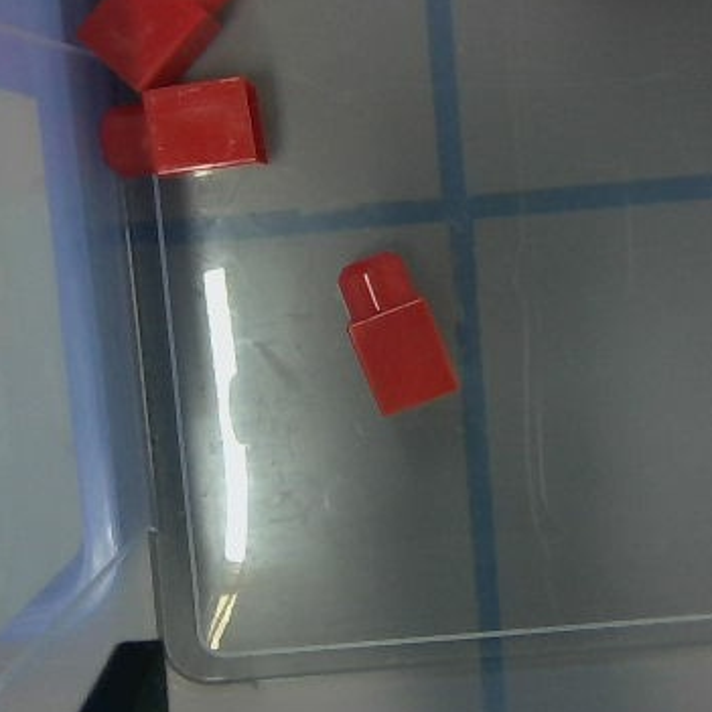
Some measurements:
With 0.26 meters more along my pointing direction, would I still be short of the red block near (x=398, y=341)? no
